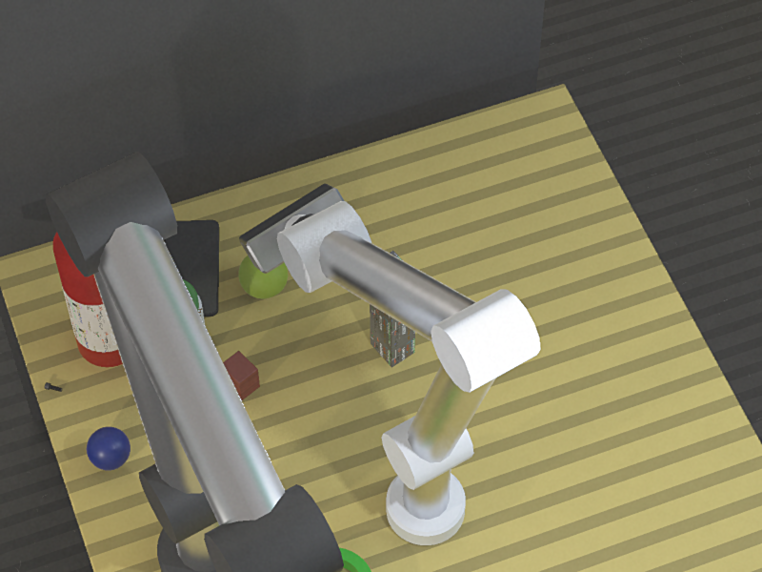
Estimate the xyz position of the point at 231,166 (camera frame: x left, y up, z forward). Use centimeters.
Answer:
(22.3, 17.9, 298.6)

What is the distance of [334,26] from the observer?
280.9 centimetres

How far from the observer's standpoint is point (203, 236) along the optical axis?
9.128 ft

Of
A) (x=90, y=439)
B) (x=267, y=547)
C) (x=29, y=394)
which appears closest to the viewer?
(x=267, y=547)

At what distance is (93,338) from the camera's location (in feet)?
8.589

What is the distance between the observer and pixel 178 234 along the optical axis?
2785 millimetres

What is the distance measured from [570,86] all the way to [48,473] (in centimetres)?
122.0

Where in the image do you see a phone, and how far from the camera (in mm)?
[198, 259], 2762 mm

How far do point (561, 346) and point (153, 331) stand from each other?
0.859 meters

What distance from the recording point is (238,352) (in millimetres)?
2633

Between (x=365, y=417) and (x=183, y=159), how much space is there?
537 millimetres

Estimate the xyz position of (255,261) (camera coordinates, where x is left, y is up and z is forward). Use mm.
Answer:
(151, 29, 2403)

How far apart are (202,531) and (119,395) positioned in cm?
33.9

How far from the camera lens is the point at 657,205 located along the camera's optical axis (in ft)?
11.807

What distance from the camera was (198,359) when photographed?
6.444ft

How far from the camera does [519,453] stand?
2.604 meters

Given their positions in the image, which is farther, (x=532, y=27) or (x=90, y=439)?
(x=532, y=27)
